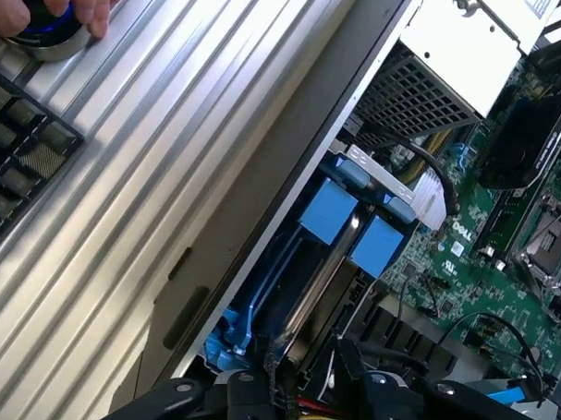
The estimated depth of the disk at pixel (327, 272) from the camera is 7.1 in.
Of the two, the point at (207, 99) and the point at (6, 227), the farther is the point at (207, 99).
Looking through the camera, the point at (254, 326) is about 7.9 in away.
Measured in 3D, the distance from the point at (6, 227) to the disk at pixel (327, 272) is 9.1 in.
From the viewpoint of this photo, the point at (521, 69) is 15.0 in away.
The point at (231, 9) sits 12.5 in from the camera.
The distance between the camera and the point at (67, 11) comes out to 10.0 in.
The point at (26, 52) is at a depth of 10.5 in.
